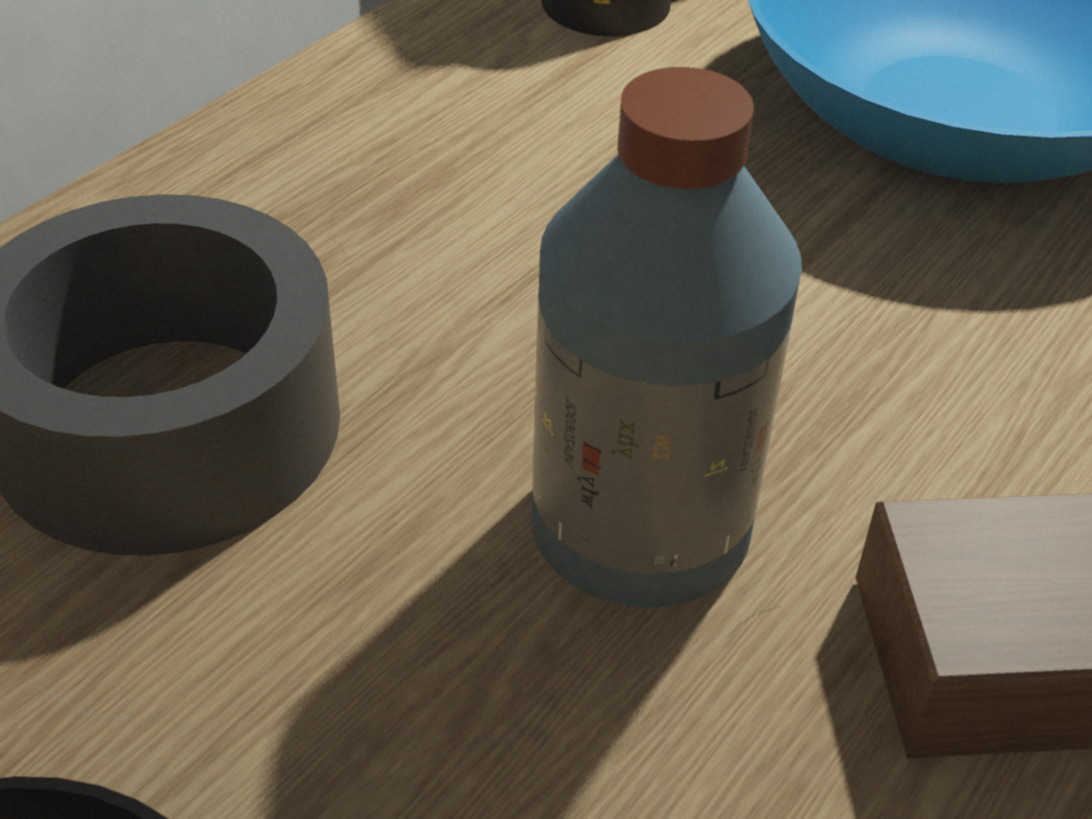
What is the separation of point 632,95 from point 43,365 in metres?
0.215

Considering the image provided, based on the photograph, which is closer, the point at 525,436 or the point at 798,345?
the point at 525,436

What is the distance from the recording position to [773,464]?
45.3 cm

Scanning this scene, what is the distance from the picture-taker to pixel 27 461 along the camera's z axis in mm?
403

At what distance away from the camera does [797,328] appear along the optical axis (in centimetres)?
49.9

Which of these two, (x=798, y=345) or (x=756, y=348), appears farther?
(x=798, y=345)

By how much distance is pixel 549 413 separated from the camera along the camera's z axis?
385 mm

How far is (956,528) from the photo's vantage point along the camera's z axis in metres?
0.390

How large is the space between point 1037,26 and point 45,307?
41.3 cm

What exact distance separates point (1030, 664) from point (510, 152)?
29.2 cm

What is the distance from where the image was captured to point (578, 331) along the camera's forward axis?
35.4 centimetres

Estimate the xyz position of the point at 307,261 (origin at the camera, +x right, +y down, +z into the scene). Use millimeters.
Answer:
(-71, -44, 441)

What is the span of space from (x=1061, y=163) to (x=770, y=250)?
0.207 meters

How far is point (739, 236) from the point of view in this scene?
34.4 centimetres

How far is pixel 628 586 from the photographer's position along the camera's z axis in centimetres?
40.7

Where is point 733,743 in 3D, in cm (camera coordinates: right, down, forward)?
(4.8, 8.6, 38.2)

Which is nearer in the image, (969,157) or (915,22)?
(969,157)
